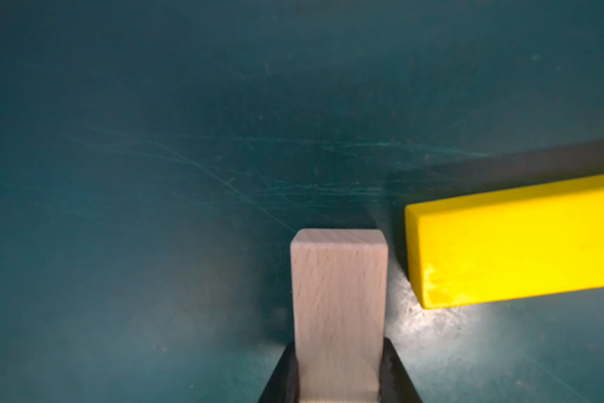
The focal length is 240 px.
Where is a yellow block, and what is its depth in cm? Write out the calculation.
Pixel: (598, 230)
Opposite edges: (544, 184), (559, 292)
Span in pixels = sqrt((559 - 544)^2 + (292 - 184)^2) = 109 px
Actual span ≈ 3.2 cm
Distance from the camera = focal length * actual span / span in pixels = 240 * 3.2 / 109 = 7.0 cm
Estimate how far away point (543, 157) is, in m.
0.076
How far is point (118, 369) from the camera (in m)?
0.101
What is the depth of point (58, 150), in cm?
7.9
